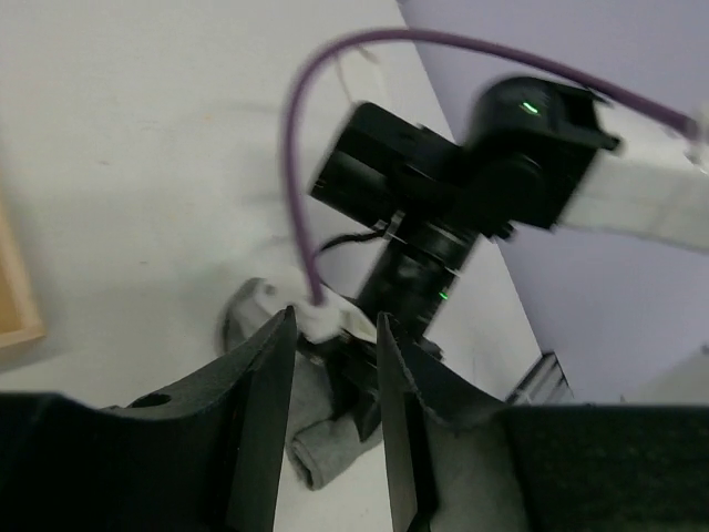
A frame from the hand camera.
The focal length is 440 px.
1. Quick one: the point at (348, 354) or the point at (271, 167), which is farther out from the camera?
It would be the point at (271, 167).
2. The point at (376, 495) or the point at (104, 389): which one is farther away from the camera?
I'd go with the point at (376, 495).
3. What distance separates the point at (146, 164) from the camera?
31.5 centimeters, roughly.
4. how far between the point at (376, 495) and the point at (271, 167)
I'd say 31.3 centimeters.
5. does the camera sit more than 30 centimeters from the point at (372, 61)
yes
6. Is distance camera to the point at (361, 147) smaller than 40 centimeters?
yes
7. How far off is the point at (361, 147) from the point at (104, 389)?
My estimate is 20.9 centimeters.
